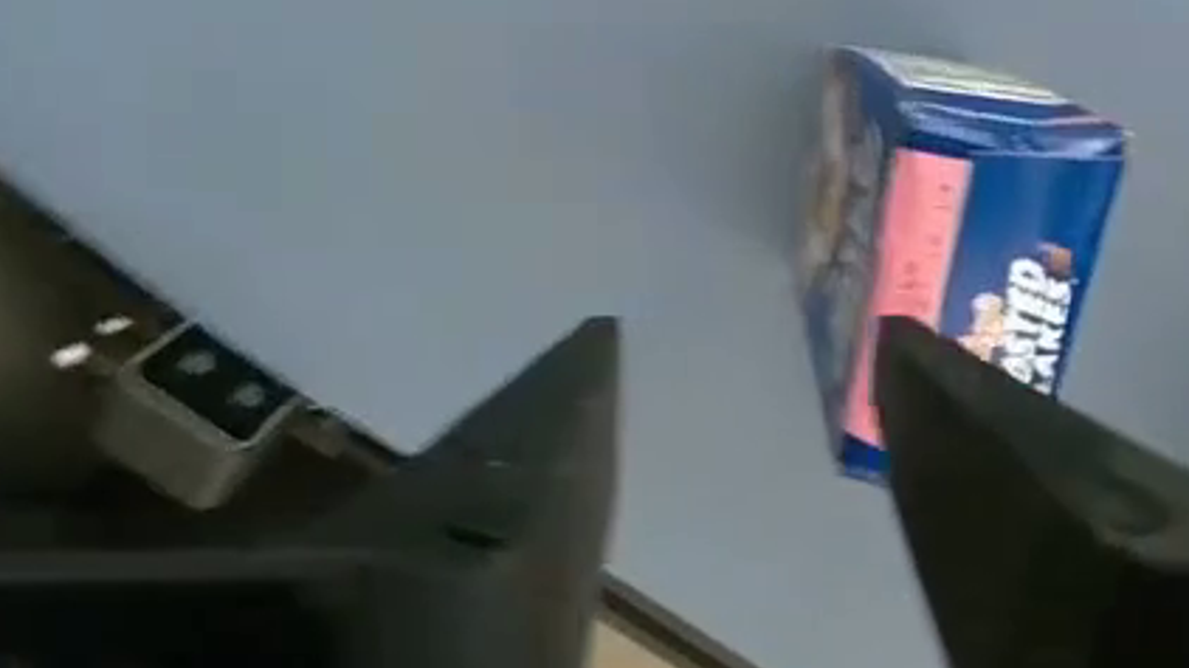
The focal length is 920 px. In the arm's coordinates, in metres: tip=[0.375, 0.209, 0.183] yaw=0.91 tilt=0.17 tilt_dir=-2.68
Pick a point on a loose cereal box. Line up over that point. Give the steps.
Loose cereal box: at (956, 257)
Where the gripper would land: (809, 108)
Error right in the image ≈ 0.028 m
Error up in the image ≈ -0.004 m
Image right, in the arm's axes = (cos(yaw), sin(yaw)) = (cos(0.91), sin(0.91)) = (0.614, 0.790)
Image up, in the arm's axes = (-sin(yaw), cos(yaw)) = (-0.790, 0.614)
Move = error right × image right + error up × image up = 0.028 × (0.614, 0.790) + (-0.004) × (-0.790, 0.614) = (0.020, 0.020) m
Target = tip + move = (0.375, 0.209) + (0.020, 0.020) = (0.395, 0.229) m
Length of the move = √(0.020² + 0.020²) = 0.028 m
Lined up before the move (within 0.02 m)? 0.028 ≥ 0.02, so no
